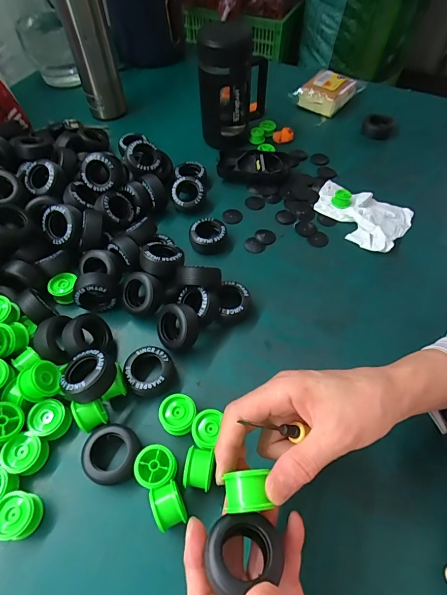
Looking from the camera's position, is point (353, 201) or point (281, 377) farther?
point (353, 201)

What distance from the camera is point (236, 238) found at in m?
0.478

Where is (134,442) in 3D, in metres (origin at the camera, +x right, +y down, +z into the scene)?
(-0.081, 0.131, 0.322)

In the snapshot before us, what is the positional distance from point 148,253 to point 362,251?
0.890ft

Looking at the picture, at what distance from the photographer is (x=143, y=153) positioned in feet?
1.618

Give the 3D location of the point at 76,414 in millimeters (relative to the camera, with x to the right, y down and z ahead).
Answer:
(-133, 106, 325)

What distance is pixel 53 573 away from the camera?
0.934ft

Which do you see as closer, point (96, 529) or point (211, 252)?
point (96, 529)

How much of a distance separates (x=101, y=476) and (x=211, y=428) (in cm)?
10.1

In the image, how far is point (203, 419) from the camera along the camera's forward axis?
0.331 meters

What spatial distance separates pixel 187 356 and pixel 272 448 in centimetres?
14.8

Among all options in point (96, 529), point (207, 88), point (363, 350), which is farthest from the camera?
point (207, 88)

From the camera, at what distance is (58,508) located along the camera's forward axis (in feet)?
1.025

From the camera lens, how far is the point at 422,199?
508mm

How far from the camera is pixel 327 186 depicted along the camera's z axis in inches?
20.62

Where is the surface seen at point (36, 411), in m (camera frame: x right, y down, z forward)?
(-0.175, 0.107, 0.336)

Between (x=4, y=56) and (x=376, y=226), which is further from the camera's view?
(x=4, y=56)

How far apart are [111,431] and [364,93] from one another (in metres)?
0.671

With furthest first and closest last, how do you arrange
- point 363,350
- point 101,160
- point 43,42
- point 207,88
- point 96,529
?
1. point 43,42
2. point 207,88
3. point 101,160
4. point 363,350
5. point 96,529

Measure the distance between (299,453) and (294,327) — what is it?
0.192 m

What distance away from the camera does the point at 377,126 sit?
22.24 inches

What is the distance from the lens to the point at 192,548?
0.766 feet

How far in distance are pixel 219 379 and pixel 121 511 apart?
144 mm
